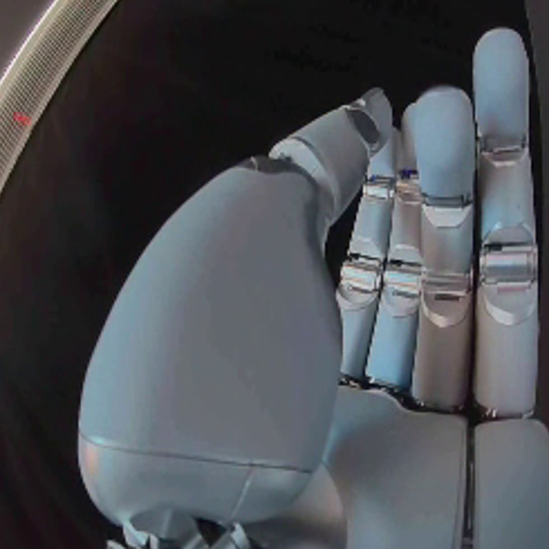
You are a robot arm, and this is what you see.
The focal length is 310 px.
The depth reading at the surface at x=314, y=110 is 64.4 centimeters.
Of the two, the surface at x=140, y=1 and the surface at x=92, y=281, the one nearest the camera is the surface at x=92, y=281.
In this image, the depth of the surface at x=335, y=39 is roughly 65.9 centimeters.
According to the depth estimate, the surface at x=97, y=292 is 72.5 centimeters from the camera.
